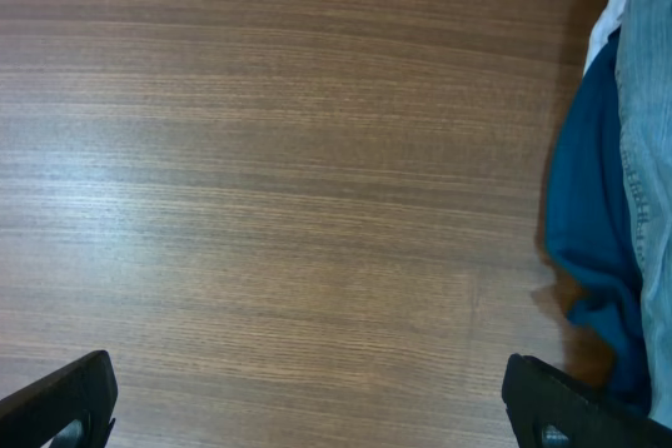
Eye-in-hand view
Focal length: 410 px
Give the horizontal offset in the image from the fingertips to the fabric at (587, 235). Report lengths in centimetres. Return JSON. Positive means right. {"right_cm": 19.6}
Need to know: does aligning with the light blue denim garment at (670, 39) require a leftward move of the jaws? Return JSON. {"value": false}
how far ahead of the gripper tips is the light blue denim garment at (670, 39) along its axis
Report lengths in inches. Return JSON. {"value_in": 8.7}
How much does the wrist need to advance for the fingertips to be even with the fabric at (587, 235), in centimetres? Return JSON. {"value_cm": 19.4}
